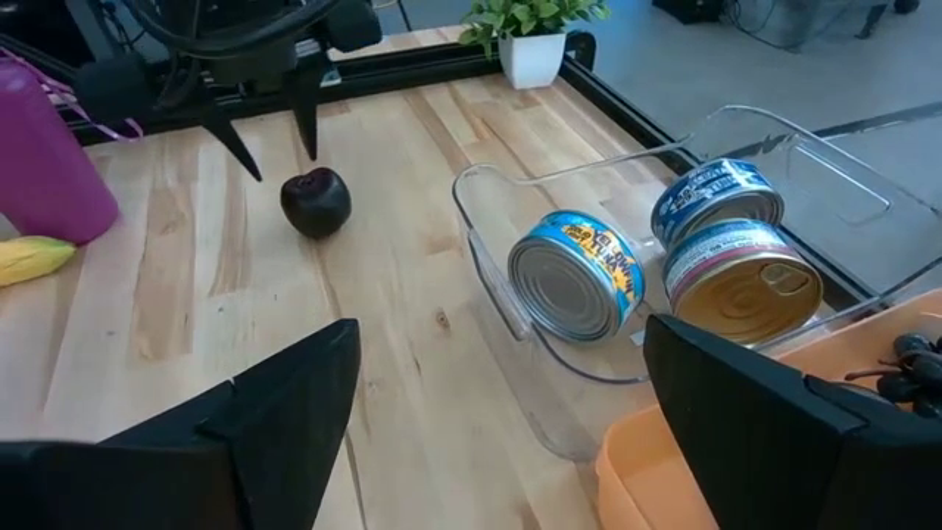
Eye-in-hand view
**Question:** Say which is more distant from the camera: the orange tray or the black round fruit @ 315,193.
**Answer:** The black round fruit.

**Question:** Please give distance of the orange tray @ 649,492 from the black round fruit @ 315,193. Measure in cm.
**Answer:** Around 31.0 cm.

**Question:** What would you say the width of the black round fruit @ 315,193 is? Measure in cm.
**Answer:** Around 5.3 cm.

